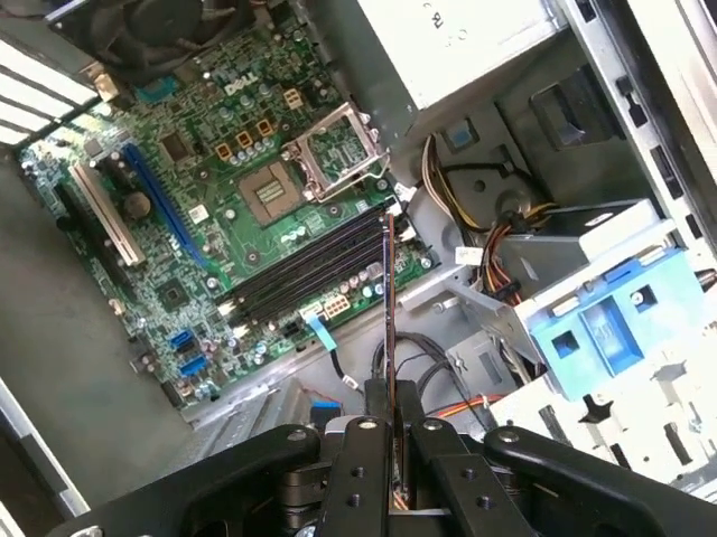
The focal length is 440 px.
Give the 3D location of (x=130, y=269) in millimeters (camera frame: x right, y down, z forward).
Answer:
(-184, -4, 354)

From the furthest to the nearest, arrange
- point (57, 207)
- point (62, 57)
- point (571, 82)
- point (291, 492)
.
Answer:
1. point (57, 207)
2. point (62, 57)
3. point (571, 82)
4. point (291, 492)

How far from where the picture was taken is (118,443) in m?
0.287

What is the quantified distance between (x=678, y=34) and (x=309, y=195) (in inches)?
9.59

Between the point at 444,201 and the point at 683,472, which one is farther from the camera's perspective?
the point at 444,201

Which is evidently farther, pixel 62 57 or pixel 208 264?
pixel 208 264

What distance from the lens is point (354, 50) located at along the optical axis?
0.877ft

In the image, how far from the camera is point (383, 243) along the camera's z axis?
1.143 feet

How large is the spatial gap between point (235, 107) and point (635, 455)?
0.350m

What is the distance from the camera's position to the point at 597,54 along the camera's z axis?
7.96 inches

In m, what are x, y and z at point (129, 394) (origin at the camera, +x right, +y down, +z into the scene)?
(-0.169, 0.089, 0.323)

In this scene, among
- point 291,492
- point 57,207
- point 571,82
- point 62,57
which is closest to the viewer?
point 291,492

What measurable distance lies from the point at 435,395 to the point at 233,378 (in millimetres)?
172

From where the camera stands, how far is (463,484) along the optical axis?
86 mm

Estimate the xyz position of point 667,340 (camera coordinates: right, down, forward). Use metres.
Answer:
(0.149, 0.032, 0.212)

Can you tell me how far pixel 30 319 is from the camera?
277 mm

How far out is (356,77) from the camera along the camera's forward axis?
0.307 meters

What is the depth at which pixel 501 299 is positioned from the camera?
33.8 centimetres

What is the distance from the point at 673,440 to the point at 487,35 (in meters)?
0.225

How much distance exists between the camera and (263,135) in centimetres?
34.8

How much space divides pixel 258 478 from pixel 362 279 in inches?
10.06

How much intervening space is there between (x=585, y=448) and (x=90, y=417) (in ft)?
0.954

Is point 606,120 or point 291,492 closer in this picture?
point 291,492
